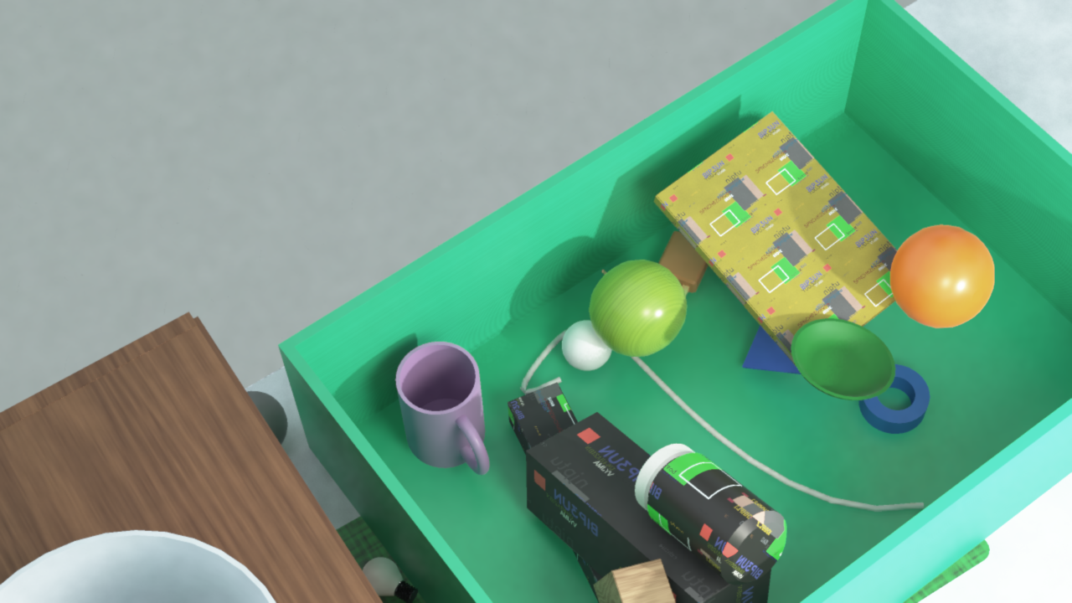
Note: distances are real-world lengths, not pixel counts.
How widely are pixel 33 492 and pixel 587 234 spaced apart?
1.736 ft

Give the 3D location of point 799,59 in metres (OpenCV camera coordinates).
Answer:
(0.227, -0.208, 1.443)

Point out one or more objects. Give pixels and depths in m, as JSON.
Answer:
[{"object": "mug", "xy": [439, 389], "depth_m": 1.405}]

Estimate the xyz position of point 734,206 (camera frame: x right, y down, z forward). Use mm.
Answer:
(162, -78, 1367)

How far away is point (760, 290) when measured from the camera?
134.3 centimetres

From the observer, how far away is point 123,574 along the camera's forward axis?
0.997m

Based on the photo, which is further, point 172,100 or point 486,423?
point 172,100

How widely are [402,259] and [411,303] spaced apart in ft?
4.013

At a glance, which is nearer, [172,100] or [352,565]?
[352,565]

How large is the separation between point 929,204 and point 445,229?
116.1 centimetres

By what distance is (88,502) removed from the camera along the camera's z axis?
109.5cm

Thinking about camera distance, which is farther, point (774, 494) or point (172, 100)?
point (172, 100)

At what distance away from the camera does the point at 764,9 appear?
9.144 feet

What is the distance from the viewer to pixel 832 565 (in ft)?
4.383

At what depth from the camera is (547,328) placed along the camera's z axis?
1.458 m

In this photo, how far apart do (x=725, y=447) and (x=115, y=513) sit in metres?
0.528

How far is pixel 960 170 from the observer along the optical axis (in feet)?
4.809

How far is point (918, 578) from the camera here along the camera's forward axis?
129.1cm
